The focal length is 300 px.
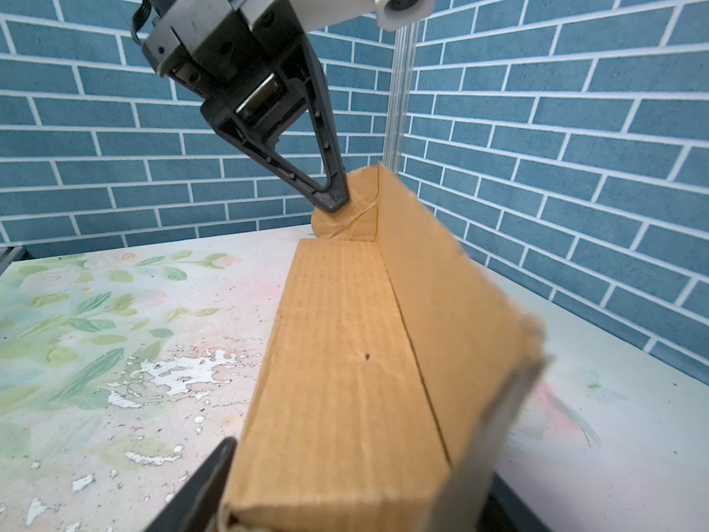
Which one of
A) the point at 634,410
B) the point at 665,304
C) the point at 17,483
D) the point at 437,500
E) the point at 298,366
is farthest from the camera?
the point at 665,304

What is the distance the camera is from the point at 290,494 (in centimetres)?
5.9

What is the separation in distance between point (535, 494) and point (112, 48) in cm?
71.4

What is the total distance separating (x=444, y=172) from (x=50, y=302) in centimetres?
68.4

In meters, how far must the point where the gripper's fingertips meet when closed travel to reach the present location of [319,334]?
0.035

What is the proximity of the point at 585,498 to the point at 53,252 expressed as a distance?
0.763 meters

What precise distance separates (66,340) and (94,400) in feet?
0.347

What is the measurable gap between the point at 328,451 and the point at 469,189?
61.3 cm

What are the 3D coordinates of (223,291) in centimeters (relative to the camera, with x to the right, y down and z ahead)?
(-18.4, 3.4, 41.0)

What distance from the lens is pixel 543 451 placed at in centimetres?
25.2

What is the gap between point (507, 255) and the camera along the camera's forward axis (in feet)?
1.832

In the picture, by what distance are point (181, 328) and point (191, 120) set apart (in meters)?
0.375

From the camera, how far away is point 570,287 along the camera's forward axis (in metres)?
0.476

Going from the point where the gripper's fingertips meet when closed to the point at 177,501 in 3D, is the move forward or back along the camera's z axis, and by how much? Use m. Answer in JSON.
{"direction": "back", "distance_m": 0.028}

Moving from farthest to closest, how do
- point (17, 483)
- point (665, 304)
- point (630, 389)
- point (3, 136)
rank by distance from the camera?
point (3, 136), point (665, 304), point (630, 389), point (17, 483)

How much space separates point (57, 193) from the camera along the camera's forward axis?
46.7 cm

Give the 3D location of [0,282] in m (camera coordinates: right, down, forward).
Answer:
(-0.485, 0.021, 0.382)

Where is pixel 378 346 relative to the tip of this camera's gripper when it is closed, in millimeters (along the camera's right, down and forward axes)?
(14, -28, 12)

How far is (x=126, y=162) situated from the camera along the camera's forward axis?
50.0 cm

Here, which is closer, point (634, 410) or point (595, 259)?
point (634, 410)

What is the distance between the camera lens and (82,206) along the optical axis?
0.490 metres

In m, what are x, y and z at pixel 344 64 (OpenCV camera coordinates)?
(-0.023, -0.387, 0.634)

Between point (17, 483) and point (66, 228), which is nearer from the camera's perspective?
point (17, 483)

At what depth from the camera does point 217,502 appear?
70 millimetres

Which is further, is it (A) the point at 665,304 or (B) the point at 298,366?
(A) the point at 665,304

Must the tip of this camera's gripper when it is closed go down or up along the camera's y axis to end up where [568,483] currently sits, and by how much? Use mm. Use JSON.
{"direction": "down", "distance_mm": 101}

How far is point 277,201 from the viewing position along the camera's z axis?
667mm
